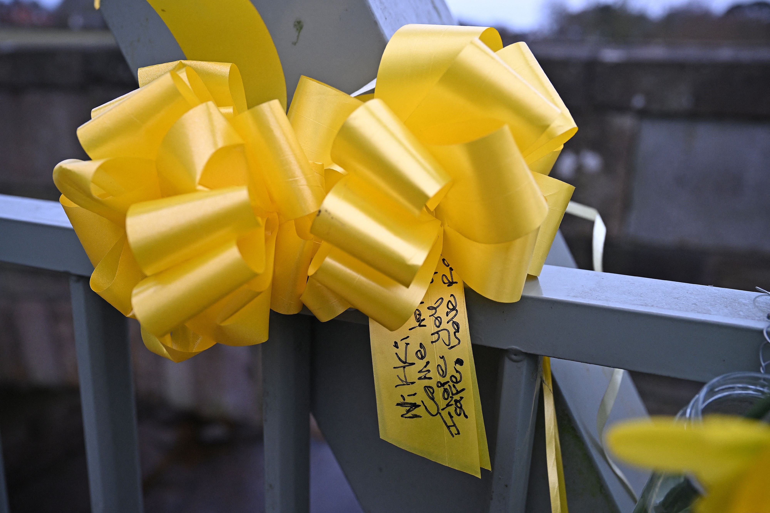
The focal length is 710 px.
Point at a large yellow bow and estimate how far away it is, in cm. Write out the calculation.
Pixel: (320, 190)
Edges: (77, 232), (574, 132)
Apparent span = √((574 − 77)² + (232 − 132)²) = 507 px
True span ≈ 26.2 cm
Depth = focal length × true span / apparent span = 710 × 26.2 / 507 = 36.7 cm
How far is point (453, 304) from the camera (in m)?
0.400
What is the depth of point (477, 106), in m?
0.353
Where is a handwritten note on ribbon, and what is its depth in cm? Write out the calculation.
Pixel: (432, 379)
Edges: (440, 261), (440, 462)
Apparent span = 462 − 261 = 201 px
True span ≈ 11.3 cm
Depth = focal length × true span / apparent span = 710 × 11.3 / 201 = 39.9 cm
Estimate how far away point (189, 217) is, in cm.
35.0
